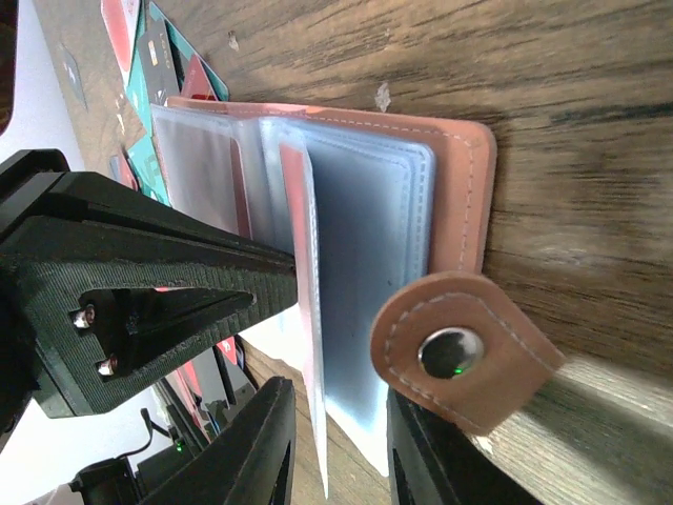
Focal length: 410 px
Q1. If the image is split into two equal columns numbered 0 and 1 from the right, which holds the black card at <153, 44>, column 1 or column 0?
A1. column 1

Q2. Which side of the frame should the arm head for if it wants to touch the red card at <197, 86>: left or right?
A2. left

